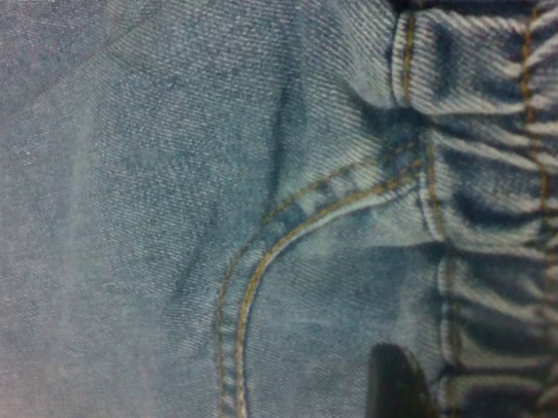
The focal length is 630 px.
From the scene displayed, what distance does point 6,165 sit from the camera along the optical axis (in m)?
0.18

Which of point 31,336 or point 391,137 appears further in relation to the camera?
point 31,336

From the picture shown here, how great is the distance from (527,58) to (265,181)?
0.197 feet

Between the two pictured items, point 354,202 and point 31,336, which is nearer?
point 354,202

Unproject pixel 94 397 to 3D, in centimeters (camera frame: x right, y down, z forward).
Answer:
(-5.4, 5.5, 18.2)

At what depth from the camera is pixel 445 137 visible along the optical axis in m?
0.13

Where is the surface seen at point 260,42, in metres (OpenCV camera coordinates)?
(-0.004, -0.037, 0.139)

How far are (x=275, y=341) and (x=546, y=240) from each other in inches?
2.56

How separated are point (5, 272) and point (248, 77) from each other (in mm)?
102

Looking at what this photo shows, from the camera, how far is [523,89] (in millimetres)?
118

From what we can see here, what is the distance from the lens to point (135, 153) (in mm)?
163

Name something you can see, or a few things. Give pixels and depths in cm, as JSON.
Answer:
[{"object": "elastic gathers", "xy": [516, 227], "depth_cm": 12.3}]

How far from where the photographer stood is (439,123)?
0.417 feet

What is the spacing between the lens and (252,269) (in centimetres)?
14.9

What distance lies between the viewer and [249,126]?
145 mm

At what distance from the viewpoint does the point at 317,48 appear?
13.4 centimetres

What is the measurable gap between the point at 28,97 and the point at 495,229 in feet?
0.42
